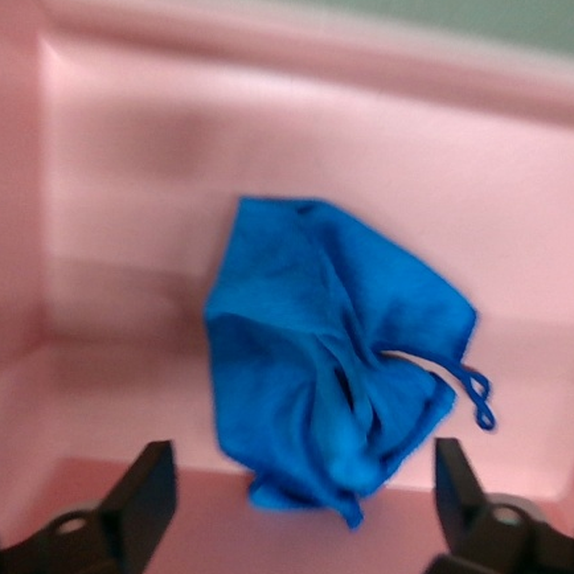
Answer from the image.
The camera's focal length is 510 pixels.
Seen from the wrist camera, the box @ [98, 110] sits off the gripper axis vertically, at 12.0 cm up.
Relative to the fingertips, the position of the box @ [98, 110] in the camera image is higher.
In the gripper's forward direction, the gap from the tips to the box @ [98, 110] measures 6.6 cm.
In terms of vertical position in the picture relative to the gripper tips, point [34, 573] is further down.
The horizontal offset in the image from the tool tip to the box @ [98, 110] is 9.0 cm left.
